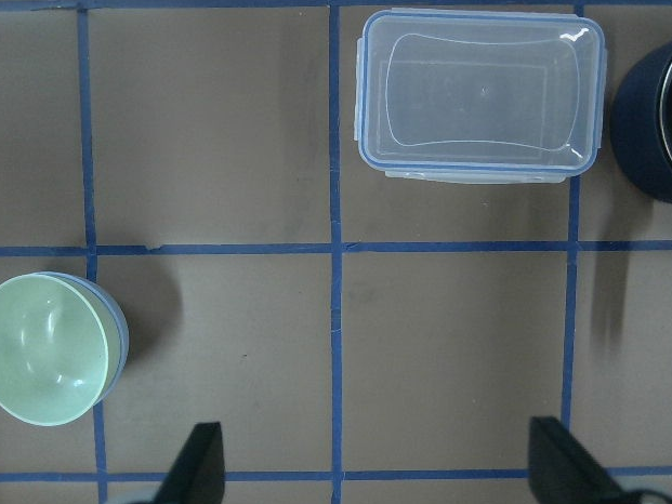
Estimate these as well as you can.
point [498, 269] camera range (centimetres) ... 50
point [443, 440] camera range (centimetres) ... 52
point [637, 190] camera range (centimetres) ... 50
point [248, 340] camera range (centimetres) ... 51
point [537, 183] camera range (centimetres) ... 50
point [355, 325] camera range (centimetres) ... 51
